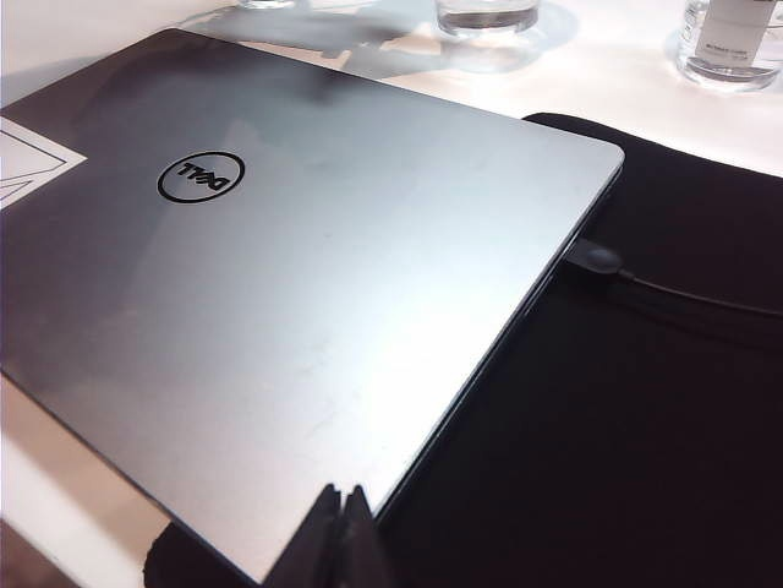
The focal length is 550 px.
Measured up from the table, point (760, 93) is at 0.0cm.
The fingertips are 7.5cm off the table.
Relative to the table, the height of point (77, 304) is 2.1cm.
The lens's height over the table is 17.0cm.
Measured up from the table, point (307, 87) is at 2.2cm.
